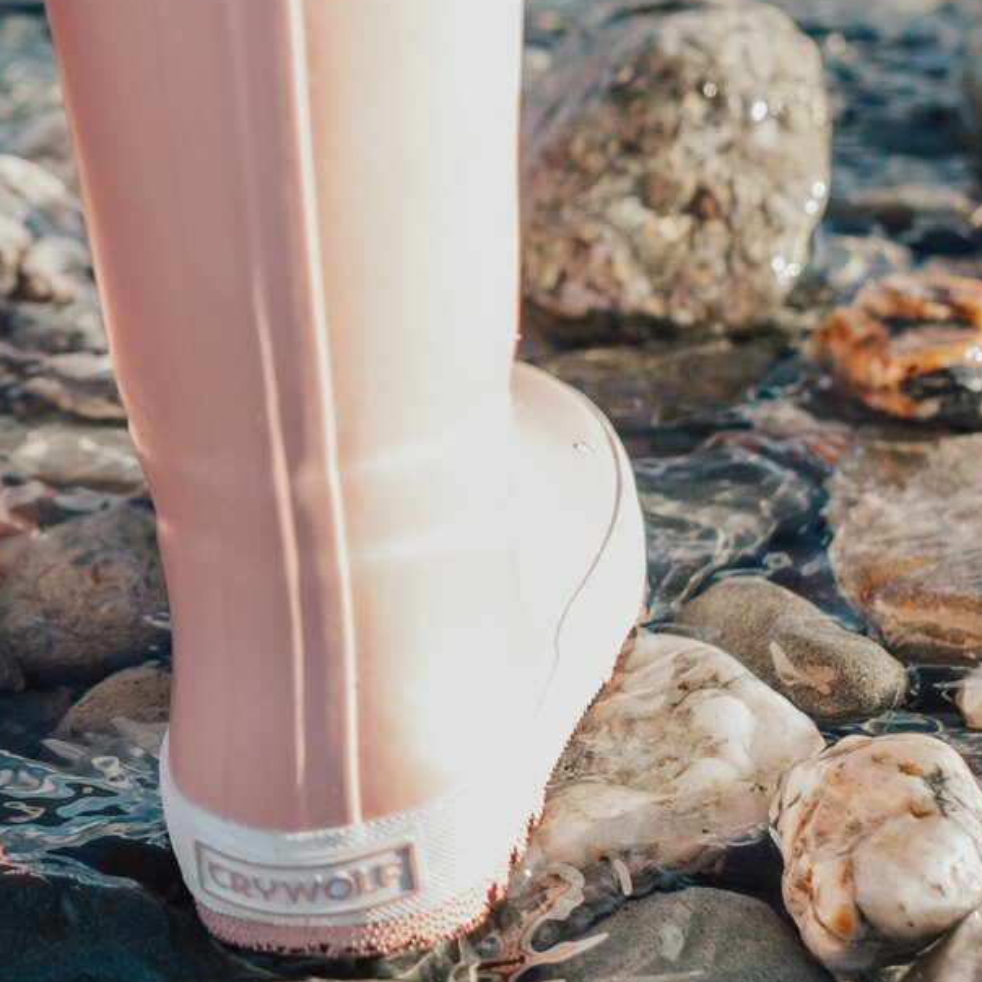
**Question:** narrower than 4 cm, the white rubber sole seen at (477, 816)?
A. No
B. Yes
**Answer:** A. No

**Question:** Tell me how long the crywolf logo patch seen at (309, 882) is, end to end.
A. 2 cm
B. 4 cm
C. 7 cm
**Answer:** B. 4 cm

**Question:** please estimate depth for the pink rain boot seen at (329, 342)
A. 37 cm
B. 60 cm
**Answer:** B. 60 cm

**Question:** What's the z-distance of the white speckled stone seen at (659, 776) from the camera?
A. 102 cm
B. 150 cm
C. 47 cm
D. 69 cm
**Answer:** D. 69 cm

